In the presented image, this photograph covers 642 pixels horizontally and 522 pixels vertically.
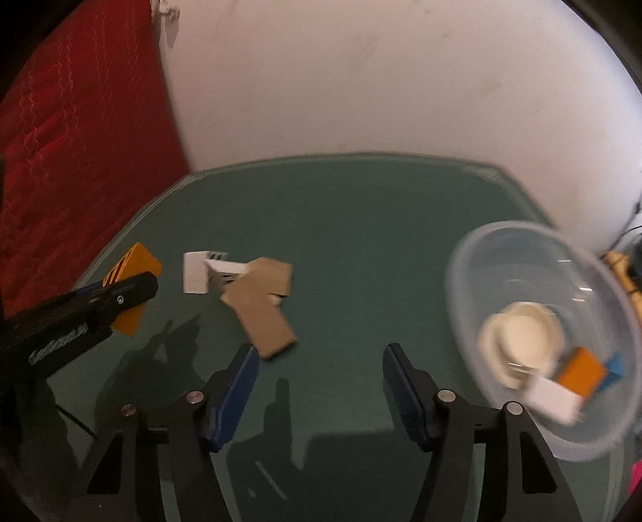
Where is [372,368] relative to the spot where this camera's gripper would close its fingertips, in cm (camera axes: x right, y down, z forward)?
(3.2, 2.0, 2.4)

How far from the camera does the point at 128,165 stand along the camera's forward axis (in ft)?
1.227

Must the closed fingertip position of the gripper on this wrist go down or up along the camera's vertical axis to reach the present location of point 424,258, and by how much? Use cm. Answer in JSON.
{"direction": "up", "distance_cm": 5.9}

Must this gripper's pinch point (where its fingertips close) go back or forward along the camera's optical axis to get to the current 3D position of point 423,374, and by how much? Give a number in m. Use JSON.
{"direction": "back", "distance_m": 0.046}

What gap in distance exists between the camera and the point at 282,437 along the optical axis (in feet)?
0.416

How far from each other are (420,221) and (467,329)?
0.559 feet

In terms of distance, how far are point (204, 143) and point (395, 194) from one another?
0.537 meters

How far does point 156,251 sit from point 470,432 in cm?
38.3

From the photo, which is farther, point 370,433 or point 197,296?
point 197,296

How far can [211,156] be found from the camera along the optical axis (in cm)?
56.0

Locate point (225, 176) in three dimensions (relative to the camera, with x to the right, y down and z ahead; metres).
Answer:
(-0.205, -0.224, 0.461)

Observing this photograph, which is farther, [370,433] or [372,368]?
[372,368]

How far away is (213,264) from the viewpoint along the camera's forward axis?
19.1cm

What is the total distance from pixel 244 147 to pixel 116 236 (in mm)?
365

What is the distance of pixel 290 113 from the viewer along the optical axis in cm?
44.2

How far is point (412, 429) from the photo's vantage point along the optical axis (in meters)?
0.070

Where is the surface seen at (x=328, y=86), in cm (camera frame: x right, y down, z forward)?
(1.2, -39.2, 38.3)

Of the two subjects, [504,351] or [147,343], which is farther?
[147,343]

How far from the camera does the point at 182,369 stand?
165 mm

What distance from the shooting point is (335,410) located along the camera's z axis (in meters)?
0.136

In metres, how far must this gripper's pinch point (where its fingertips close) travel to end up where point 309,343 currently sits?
0.045

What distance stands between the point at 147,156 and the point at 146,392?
1.776ft

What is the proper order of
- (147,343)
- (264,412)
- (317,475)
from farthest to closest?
(147,343), (264,412), (317,475)

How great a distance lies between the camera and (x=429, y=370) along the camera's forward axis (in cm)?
14.5

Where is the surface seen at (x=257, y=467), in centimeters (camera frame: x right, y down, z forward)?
(-3.9, 11.0, 11.3)

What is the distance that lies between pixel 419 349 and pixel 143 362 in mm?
229

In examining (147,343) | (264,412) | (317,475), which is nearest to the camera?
(317,475)
